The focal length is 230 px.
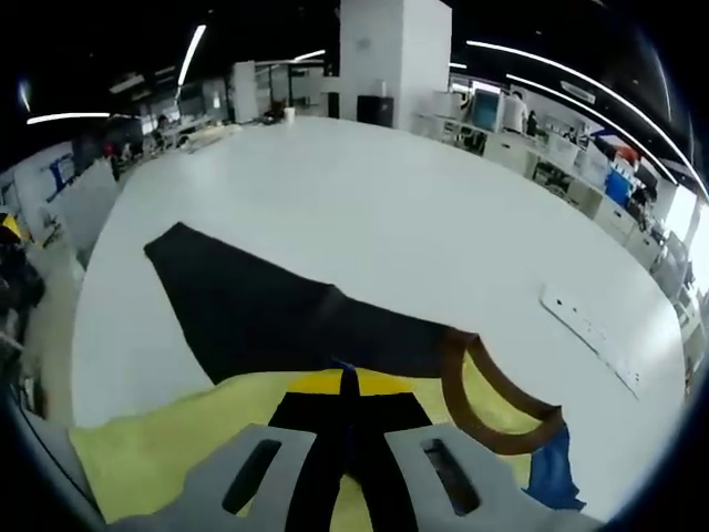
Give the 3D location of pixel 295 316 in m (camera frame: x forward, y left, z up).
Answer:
(0.211, 0.052, -0.046)

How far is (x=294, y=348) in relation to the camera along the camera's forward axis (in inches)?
7.37

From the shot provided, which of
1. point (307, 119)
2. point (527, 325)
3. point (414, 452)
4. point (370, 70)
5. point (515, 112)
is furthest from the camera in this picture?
point (515, 112)

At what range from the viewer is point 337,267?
26.4cm

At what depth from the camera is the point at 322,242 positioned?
298 millimetres

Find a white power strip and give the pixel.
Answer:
(587, 338)

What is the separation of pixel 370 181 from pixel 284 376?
1.290ft

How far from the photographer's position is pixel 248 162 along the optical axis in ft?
1.854

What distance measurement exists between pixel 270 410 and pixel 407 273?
0.196 m

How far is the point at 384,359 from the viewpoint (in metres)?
0.181

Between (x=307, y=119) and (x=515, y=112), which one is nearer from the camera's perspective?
(x=307, y=119)

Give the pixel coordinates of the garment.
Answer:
[155, 466]

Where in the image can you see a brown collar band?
(487, 410)

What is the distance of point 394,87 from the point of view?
1950mm

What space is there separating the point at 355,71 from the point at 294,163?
2.697 metres

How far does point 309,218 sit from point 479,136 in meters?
4.270

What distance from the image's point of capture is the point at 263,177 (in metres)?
0.469

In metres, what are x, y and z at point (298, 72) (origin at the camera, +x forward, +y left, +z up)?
(4.546, 1.392, 5.194)

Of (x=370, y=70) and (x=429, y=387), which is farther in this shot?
(x=370, y=70)

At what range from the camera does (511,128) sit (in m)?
2.729
